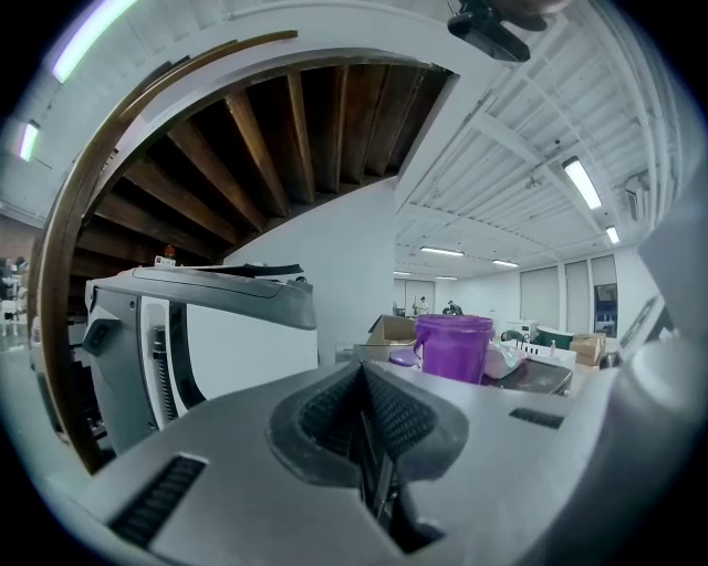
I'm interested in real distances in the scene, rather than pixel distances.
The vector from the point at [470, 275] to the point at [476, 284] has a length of 0.38 meters.
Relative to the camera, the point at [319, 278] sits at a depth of 1.60 meters.
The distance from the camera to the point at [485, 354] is 0.26 meters.
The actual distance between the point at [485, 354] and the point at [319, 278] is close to 1.48 meters.
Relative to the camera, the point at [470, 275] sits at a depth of 4.97 meters.
